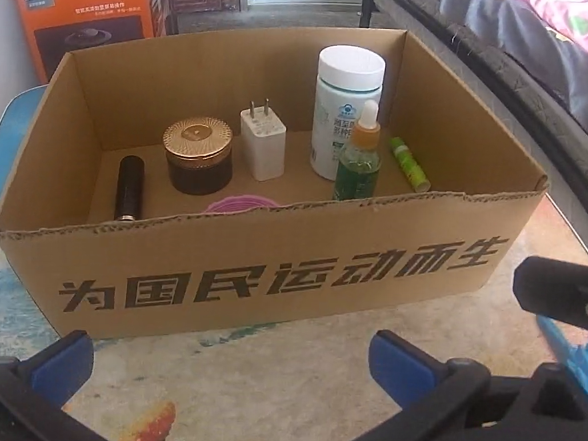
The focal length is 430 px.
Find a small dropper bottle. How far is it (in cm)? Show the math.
Location: (359, 160)
Edges: (343, 148), (378, 154)
Apparent size = sqrt((378 - 343)^2 + (154 - 148)^2) = 36 px
True size: about 2.6 cm
Distance from the camera = focal length * true size / apparent size = 430 * 2.6 / 36 = 31.1 cm
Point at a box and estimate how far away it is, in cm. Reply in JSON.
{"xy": [181, 269], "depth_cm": 21.5}
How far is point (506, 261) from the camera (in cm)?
30.1
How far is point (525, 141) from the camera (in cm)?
64.1
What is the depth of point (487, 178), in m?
0.26
